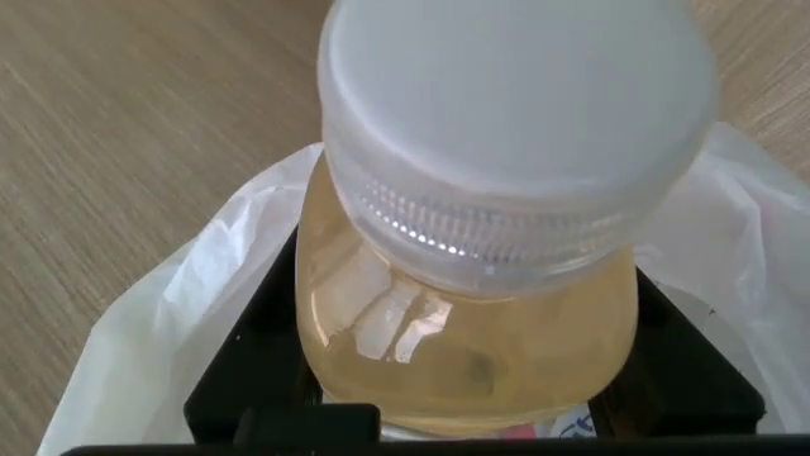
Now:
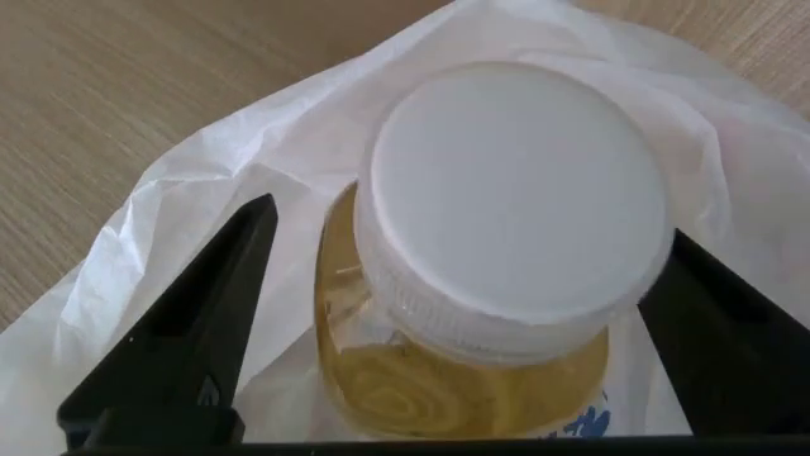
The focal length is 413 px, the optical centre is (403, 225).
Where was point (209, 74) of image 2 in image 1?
[277, 85]
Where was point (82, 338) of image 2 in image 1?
[178, 316]
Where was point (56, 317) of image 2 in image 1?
[158, 294]
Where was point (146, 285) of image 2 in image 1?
[239, 275]
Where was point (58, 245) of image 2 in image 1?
[135, 228]
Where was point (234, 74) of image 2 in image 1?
[300, 88]
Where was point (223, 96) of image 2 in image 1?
[289, 108]
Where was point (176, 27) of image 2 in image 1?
[249, 38]
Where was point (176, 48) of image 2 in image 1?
[248, 58]
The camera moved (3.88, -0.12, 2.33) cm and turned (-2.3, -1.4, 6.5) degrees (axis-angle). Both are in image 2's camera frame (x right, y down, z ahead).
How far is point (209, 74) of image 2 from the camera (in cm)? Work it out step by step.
In image 1: (277, 85)
Lens distortion: small
Without the rotation = (277, 85) rotated by (2.3, 1.4, -6.5) degrees = (270, 82)
Parallax in x = 270 − 209 = 61 px
Pixels from centre = 270 − 403 = -133 px
Depth = (focal length × move right − pixels from centre × move ahead) / parallax = (413 × 3.88 − (-133) × 2.33) / 61 = (1602.44 − (-309.89)) / 61 = 1912.33 / 61 = 31.3 cm
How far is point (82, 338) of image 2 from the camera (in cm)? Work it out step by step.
In image 1: (178, 316)
Lens distortion: small
Without the rotation = (178, 316) rotated by (2.3, 1.4, -6.5) degrees = (203, 321)
Parallax in x = 203 − 82 = 121 px
Pixels from centre = 203 − 403 = -200 px
Depth = (focal length × move right − pixels from centre × move ahead) / parallax = (413 × 3.88 − (-200) × 2.33) / 121 = (1602.44 − (-466)) / 121 = 2068.44 / 121 = 17.1 cm
